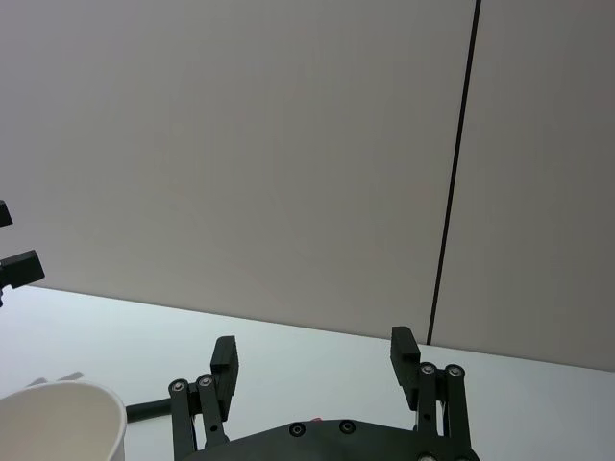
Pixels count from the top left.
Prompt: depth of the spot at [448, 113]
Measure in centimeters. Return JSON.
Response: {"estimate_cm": 33.8}

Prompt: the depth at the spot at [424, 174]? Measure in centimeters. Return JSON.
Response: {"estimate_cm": 36.2}

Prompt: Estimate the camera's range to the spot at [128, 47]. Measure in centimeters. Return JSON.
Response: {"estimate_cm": 39.1}

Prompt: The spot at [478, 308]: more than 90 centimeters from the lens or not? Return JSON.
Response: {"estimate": false}

